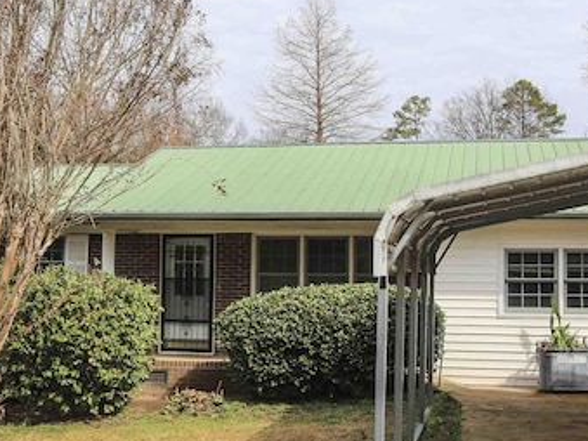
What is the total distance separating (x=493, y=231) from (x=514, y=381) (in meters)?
2.39

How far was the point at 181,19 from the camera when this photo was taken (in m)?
8.26

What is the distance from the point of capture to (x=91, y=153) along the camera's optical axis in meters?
8.07

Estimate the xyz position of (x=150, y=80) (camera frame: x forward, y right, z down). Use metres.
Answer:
(8.23, -1.26, -1.22)

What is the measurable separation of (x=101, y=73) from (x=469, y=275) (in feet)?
28.6

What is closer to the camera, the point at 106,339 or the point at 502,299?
the point at 106,339

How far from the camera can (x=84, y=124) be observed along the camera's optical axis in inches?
312

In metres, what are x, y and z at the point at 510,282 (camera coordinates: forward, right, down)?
(15.11, 3.44, 0.98)

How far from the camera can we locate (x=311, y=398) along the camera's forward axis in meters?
13.4

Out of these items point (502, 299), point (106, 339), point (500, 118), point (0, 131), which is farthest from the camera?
point (500, 118)

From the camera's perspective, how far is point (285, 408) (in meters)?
12.8

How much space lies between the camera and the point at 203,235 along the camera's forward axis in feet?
52.3

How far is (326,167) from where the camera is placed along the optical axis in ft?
56.9

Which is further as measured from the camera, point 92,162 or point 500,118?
point 500,118

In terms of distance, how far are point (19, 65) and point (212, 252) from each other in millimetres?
8822

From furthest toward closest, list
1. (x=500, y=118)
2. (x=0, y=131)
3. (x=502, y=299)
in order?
(x=500, y=118) → (x=502, y=299) → (x=0, y=131)

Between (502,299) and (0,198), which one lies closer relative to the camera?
(0,198)

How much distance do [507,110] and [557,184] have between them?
4150 cm

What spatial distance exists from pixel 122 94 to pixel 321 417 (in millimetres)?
5576

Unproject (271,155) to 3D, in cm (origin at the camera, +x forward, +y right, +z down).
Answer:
(1859, -45, -128)

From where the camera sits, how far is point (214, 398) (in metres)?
13.2

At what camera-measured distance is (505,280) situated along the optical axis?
15.1 meters

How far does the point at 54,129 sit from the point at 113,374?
5.40 m
